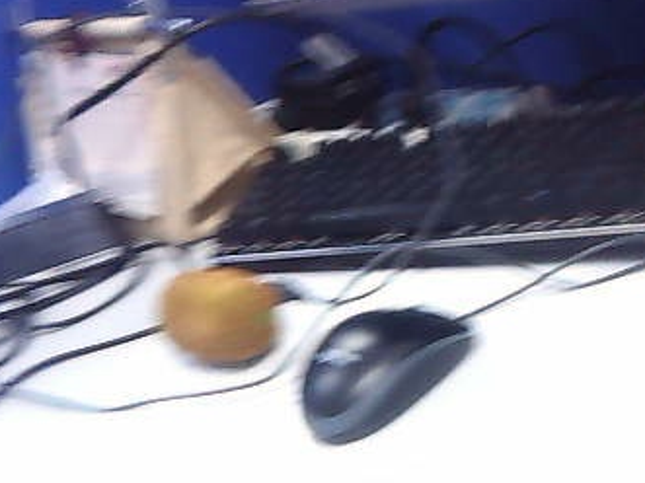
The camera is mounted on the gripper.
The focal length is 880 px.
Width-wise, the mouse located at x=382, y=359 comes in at 5.6 centimetres.
